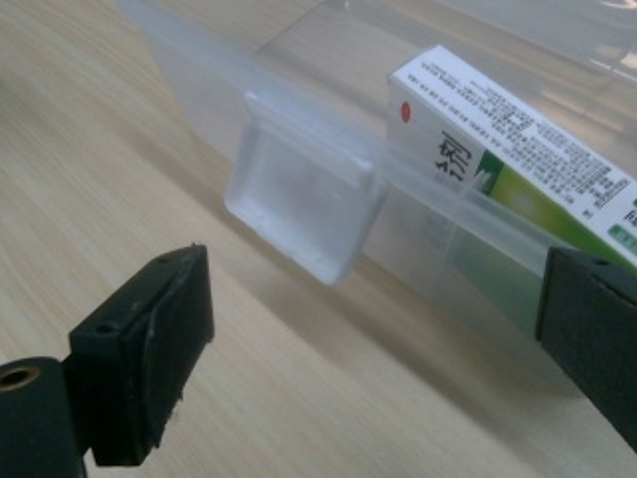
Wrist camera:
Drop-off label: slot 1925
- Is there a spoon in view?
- No, there is no spoon in view.
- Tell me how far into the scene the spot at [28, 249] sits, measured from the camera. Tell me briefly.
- 10.5 inches or so.
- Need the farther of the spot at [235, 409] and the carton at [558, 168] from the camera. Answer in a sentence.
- I'd go with the spot at [235, 409].
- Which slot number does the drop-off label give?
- The drop-off label gives slot 1925.
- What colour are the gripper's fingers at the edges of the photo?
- Black
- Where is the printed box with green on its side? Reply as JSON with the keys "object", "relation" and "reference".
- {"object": "printed box", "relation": "in", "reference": "clear plastic container"}
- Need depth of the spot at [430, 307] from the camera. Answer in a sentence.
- The spot at [430, 307] sits about 8.7 inches away.
